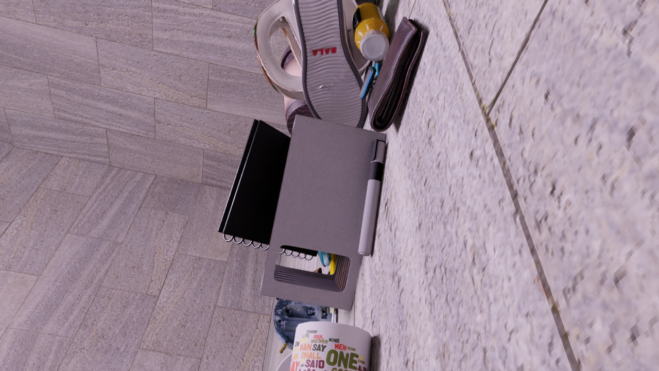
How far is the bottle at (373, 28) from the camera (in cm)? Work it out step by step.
Edge pixels: (368, 2), (374, 62)
Real size across the line of sight ~ 9.1 cm
Size in pixels = sqrt((374 - 368)**2 + (62 - 2)**2) = 60 px
Focal length ~ 470 px
Depth = focal length * real size / size in pixels = 470 * 9.1 / 60 = 71.3 cm
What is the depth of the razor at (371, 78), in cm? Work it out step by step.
Edge pixels: (377, 62), (360, 98)
Real size across the line of sight ~ 5.6 cm
Size in pixels = sqrt((377 - 360)**2 + (98 - 62)**2) = 40 px
Depth = focal length * real size / size in pixels = 470 * 5.6 / 40 = 65.8 cm
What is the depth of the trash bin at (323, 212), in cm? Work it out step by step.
Edge pixels: (345, 125), (308, 303)
Real size across the line of sight ~ 24.6 cm
Size in pixels = sqrt((345 - 308)**2 + (303 - 125)**2) = 182 px
Depth = focal length * real size / size in pixels = 470 * 24.6 / 182 = 63.5 cm
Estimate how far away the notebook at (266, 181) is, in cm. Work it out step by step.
Edge pixels: (263, 121), (263, 250)
Real size across the line of sight ~ 19.8 cm
Size in pixels = 250 - 121 = 129 px
Depth = focal length * real size / size in pixels = 470 * 19.8 / 129 = 72.1 cm
